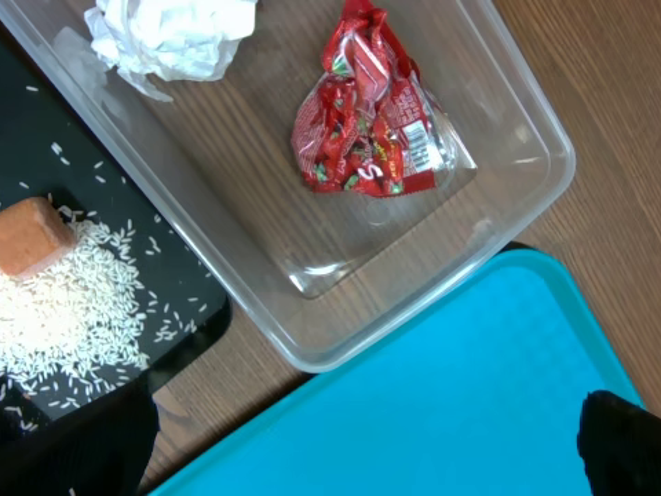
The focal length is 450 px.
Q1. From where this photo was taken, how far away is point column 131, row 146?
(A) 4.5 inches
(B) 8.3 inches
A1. (B)

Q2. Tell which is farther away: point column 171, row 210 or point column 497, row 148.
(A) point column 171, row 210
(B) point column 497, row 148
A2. (B)

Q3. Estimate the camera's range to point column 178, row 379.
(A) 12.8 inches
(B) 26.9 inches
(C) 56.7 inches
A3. (A)

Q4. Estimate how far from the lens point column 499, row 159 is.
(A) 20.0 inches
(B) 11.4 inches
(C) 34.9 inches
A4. (B)

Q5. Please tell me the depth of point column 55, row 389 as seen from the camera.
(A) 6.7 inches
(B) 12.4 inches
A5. (B)

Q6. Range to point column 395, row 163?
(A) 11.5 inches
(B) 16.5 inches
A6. (A)

